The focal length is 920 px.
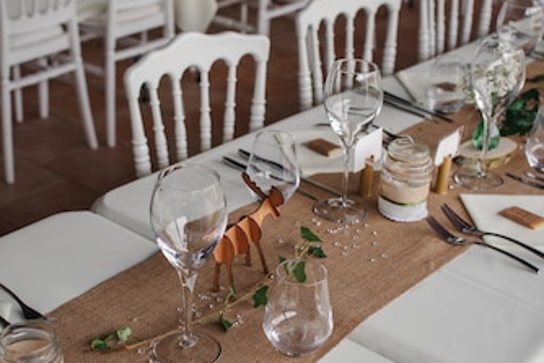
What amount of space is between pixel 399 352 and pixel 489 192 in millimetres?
548

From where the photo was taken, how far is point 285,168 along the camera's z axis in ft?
4.85

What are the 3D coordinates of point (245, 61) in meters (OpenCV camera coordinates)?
(-0.13, -0.58, 4.52)

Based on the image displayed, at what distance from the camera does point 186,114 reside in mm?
3807

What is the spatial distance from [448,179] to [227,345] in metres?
0.65

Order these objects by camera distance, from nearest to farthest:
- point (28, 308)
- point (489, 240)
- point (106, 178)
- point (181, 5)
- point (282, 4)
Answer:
point (28, 308)
point (489, 240)
point (106, 178)
point (181, 5)
point (282, 4)

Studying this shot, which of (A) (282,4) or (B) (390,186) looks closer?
(B) (390,186)

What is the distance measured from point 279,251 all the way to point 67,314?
0.35 metres

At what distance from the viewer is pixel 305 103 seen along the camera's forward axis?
7.62 ft

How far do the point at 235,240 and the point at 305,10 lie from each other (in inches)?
45.3

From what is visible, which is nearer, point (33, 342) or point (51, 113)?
point (33, 342)

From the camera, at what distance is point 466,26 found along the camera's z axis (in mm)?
3021

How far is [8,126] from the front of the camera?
3235mm

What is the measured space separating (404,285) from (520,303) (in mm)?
167

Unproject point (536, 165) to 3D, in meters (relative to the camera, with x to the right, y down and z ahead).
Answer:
(0.50, -0.03, 1.77)

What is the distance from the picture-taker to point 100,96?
4040mm

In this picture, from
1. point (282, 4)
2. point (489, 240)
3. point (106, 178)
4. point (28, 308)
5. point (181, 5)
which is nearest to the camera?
point (28, 308)

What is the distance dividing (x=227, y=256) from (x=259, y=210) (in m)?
0.11

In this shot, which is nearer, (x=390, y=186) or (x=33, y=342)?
(x=33, y=342)

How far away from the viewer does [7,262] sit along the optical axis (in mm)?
1414

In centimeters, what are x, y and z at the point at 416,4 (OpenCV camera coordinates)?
(85, -104, 550)

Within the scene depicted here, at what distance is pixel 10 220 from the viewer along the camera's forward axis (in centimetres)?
302

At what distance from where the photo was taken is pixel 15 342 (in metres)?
1.04
